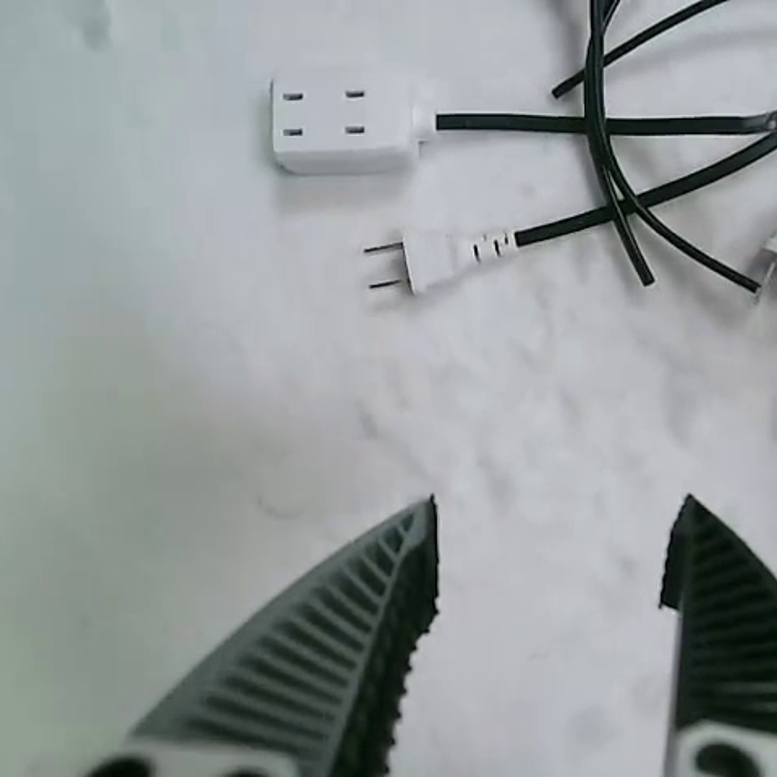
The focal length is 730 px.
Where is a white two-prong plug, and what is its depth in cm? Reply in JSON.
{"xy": [439, 258], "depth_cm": 25.2}
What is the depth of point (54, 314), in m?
0.30
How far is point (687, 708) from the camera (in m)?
0.08
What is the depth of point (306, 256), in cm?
27.1
